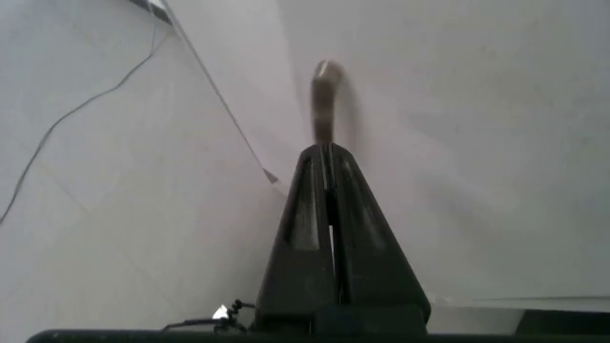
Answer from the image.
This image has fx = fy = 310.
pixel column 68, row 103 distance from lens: 124.5 centimetres
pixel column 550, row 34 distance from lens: 13.5 centimetres
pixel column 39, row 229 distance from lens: 106.0 centimetres
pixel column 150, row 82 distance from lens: 121.0 centimetres
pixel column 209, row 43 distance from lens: 39.1 centimetres
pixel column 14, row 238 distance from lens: 106.5 centimetres
